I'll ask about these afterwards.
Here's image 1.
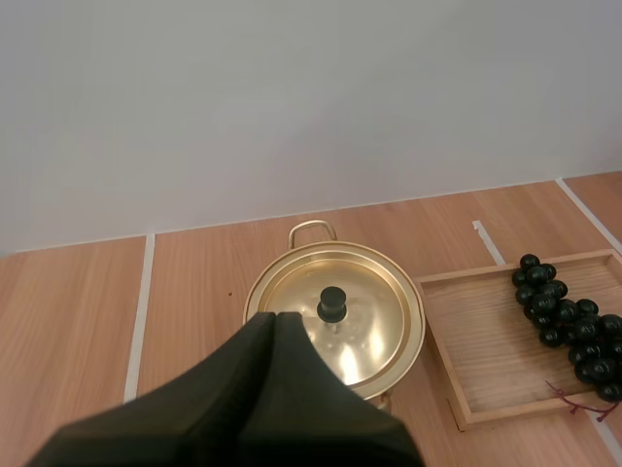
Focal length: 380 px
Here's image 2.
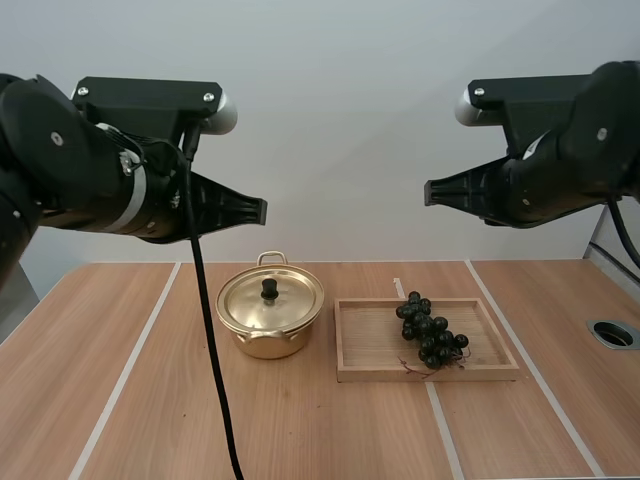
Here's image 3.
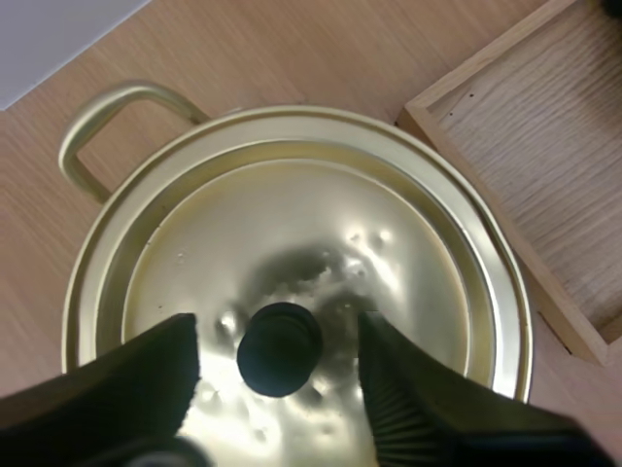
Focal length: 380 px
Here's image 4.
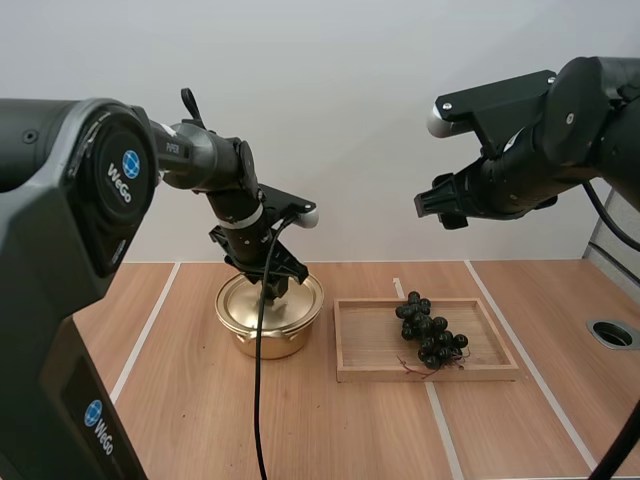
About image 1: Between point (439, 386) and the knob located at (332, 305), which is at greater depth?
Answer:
Point (439, 386)
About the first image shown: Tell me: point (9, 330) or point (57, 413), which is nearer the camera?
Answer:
Point (57, 413)
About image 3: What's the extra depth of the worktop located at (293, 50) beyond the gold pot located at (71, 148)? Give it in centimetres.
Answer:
9 cm
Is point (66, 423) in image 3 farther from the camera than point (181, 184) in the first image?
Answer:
No
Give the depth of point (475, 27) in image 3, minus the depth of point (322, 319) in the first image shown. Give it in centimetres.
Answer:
-13 cm
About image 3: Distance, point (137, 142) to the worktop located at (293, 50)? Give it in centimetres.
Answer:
11 cm
